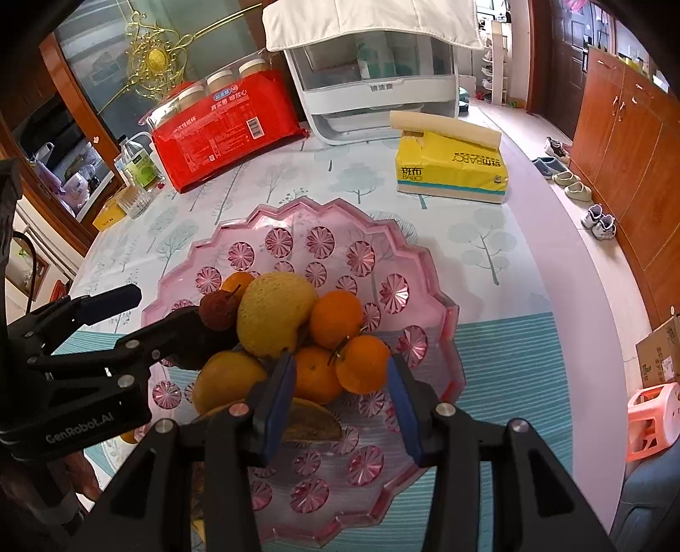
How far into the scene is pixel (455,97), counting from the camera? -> About 29.1 cm.
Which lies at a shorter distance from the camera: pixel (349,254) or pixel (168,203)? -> Pixel (349,254).
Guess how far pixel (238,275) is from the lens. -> About 22.2 cm.
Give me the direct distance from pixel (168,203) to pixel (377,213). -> About 46.8 cm.
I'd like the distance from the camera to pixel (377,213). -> About 29.3 cm.
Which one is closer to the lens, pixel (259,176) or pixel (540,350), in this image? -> Pixel (540,350).
